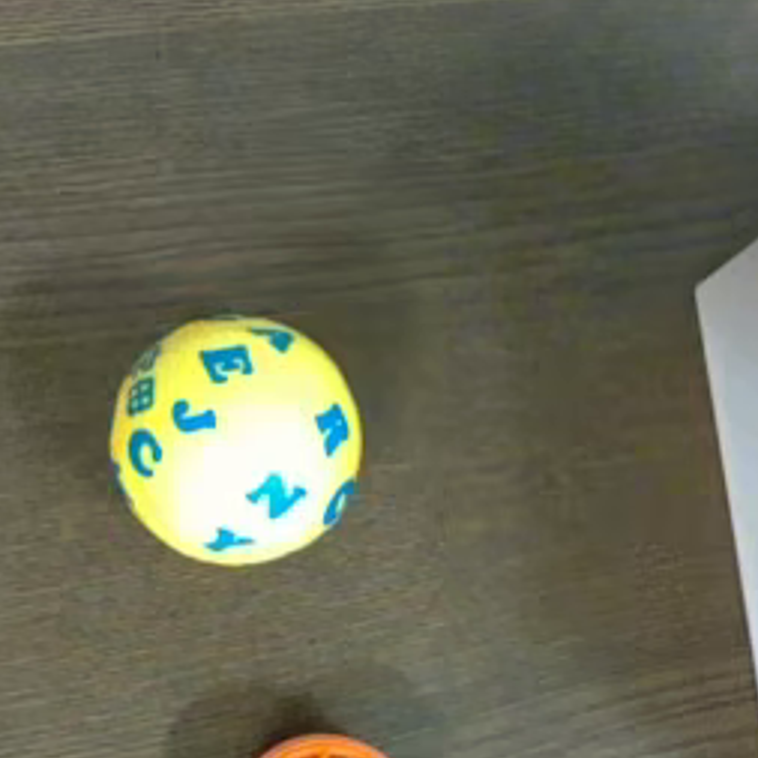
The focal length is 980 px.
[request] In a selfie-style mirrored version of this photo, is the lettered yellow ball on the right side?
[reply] yes
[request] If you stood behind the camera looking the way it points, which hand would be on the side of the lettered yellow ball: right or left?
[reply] left
